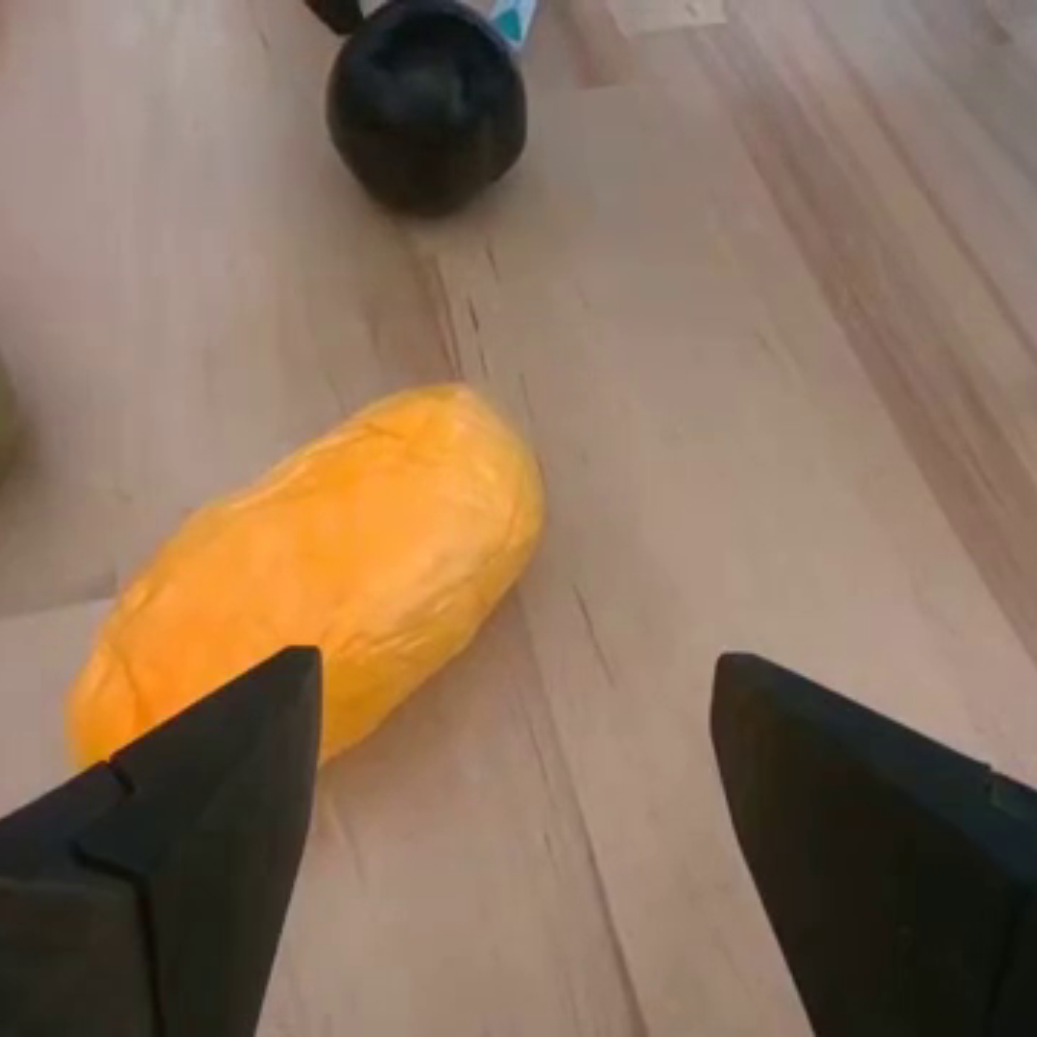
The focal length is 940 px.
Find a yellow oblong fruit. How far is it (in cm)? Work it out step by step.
Position in the image: (361, 557)
Endpoints: (213, 505), (397, 707)
Apparent size = √((397 − 213)² + (707 − 505)²) = 273 px
True size ≈ 5.3 cm
Distance from the camera = focal length × true size ÷ apparent size = 940 × 5.3 ÷ 273 = 18.2 cm
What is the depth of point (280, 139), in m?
0.30
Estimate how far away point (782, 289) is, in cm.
27.0
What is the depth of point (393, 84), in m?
0.25
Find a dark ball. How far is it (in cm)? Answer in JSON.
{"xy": [427, 87], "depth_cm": 24.9}
